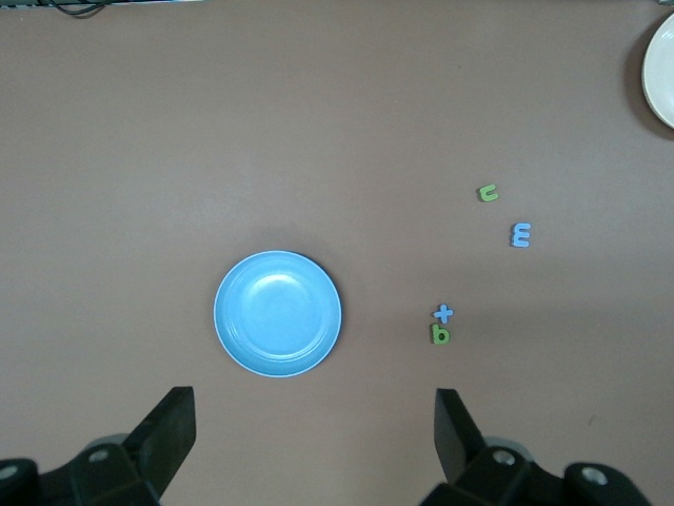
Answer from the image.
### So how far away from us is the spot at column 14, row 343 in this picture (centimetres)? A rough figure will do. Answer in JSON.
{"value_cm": 67}

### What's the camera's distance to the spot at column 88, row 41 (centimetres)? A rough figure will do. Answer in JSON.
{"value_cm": 64}

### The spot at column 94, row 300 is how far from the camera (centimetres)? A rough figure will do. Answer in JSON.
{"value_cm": 66}

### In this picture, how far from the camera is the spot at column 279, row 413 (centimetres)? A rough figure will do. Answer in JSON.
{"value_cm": 67}

